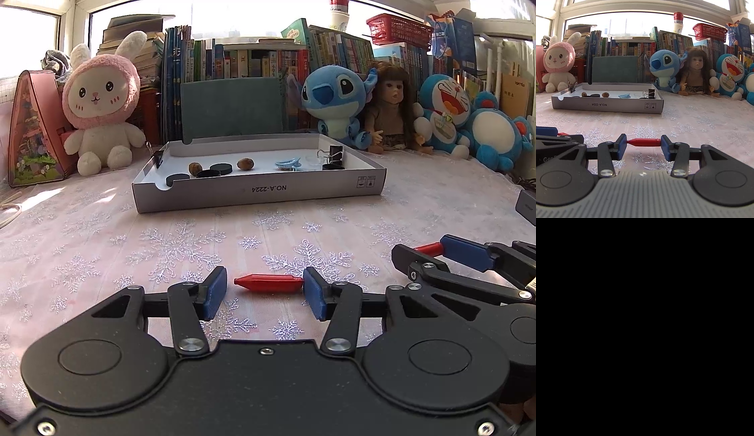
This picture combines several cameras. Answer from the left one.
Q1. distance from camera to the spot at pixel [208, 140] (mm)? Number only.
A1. 448

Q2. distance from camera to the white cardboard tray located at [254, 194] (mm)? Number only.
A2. 268

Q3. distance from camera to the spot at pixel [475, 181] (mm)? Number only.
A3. 374

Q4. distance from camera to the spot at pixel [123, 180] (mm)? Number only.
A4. 341

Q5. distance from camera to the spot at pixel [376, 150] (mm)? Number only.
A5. 494

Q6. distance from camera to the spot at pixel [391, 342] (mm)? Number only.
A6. 55

